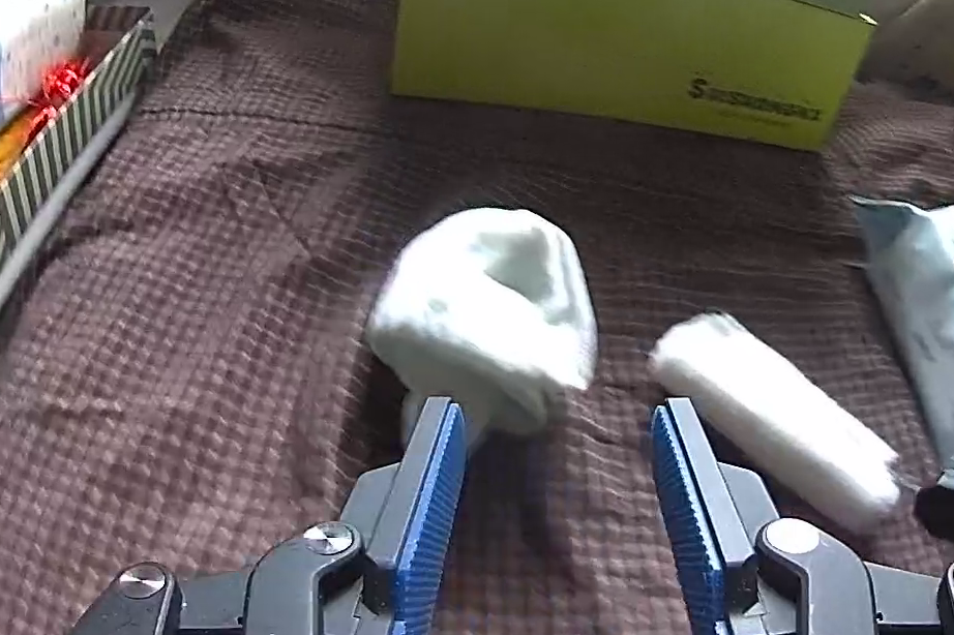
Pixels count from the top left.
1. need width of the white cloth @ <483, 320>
Roughly 0.070 m.
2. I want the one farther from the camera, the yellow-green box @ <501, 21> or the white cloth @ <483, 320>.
The yellow-green box, by depth.
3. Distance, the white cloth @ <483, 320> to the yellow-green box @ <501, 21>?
~0.192 m
